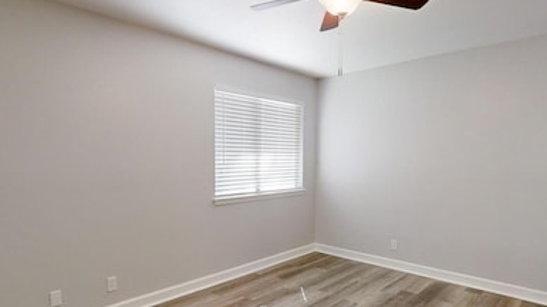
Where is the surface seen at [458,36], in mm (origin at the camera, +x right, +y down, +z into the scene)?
(1649, -1036, 3333)

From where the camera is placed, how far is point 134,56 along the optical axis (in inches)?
116

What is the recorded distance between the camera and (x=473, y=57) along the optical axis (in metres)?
3.69

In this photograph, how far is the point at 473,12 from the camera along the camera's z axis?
2812 millimetres

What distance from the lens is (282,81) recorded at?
438 centimetres

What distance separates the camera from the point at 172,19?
2.86 metres

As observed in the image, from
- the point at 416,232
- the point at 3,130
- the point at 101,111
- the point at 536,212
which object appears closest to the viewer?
the point at 3,130

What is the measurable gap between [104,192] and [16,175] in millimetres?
607

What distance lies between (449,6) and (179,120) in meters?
2.34

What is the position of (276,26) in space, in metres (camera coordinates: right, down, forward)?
(0.01, -1.04, 3.01)

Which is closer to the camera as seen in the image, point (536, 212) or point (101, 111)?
point (101, 111)

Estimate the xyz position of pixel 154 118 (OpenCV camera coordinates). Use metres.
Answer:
(-1.05, -0.29, 3.07)

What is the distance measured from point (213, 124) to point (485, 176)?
276 centimetres

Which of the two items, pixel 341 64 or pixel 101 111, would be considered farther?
pixel 341 64

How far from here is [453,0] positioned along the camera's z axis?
262 cm

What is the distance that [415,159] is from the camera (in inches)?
159

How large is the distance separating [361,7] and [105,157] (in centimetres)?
225

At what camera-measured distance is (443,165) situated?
3.85 meters

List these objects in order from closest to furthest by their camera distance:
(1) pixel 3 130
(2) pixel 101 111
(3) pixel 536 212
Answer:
(1) pixel 3 130 → (2) pixel 101 111 → (3) pixel 536 212

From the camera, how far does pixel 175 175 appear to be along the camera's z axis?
3222 millimetres

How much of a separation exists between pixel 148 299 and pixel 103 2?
94.5 inches

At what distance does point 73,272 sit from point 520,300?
12.8ft
